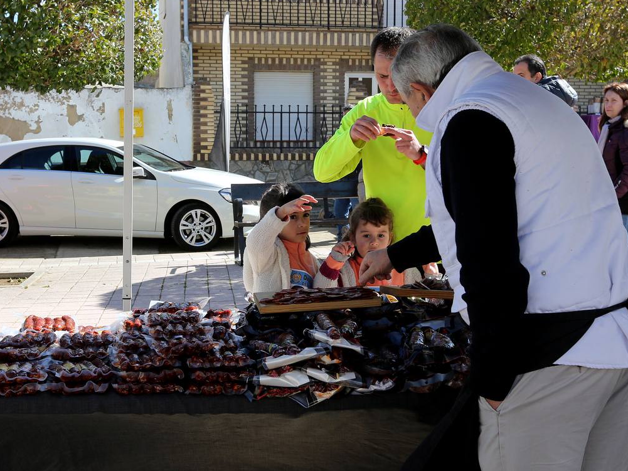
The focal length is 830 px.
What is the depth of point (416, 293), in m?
2.744
